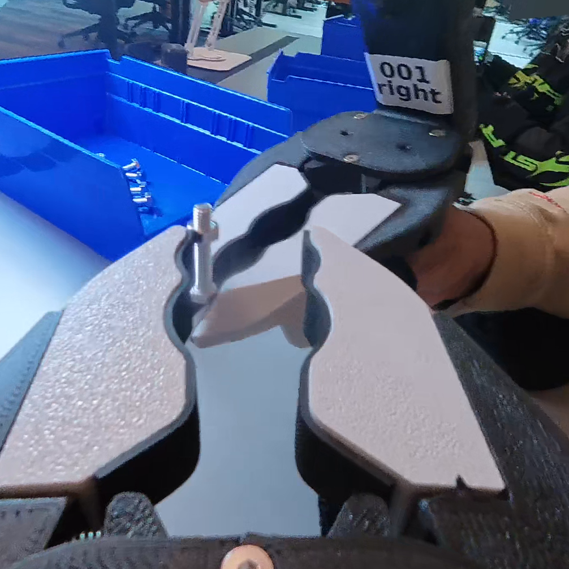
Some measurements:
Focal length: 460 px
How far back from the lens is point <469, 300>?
30.1 cm.

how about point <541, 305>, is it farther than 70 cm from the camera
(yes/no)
No.

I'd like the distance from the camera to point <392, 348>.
8.8 cm.

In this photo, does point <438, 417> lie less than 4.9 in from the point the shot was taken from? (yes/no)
Yes.

